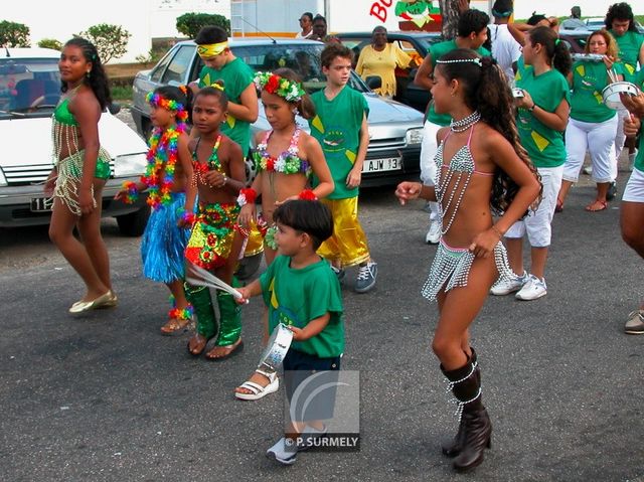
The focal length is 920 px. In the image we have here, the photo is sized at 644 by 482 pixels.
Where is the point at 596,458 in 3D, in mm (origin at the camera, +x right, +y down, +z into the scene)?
(1278, 1013, 4273)

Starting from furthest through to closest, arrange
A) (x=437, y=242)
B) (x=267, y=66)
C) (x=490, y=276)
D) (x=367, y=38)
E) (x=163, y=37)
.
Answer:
(x=163, y=37)
(x=367, y=38)
(x=267, y=66)
(x=437, y=242)
(x=490, y=276)

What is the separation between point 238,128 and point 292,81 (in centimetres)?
133

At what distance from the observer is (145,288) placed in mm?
7109

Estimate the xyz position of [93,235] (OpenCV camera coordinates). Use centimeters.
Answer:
(-158, -3, 634)

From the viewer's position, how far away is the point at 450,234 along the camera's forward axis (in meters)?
4.17

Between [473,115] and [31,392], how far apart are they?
2.90m

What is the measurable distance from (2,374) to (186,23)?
25.5 meters

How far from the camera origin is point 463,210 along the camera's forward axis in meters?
4.10

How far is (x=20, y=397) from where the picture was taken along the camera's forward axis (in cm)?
507

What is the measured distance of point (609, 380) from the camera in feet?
17.0

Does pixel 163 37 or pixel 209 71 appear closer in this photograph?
pixel 209 71

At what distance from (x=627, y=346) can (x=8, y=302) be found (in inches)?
172

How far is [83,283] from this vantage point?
7.27 meters

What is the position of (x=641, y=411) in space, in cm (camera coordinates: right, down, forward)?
(166, 89, 478)

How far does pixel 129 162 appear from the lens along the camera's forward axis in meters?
8.26

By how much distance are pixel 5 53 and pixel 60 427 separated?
18.8 feet

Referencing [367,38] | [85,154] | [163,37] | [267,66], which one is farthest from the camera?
[163,37]

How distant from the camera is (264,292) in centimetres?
429

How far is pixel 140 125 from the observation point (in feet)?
40.5

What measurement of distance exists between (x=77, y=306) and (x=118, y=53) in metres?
21.8

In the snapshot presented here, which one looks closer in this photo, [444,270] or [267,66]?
[444,270]

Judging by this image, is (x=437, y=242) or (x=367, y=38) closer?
(x=437, y=242)
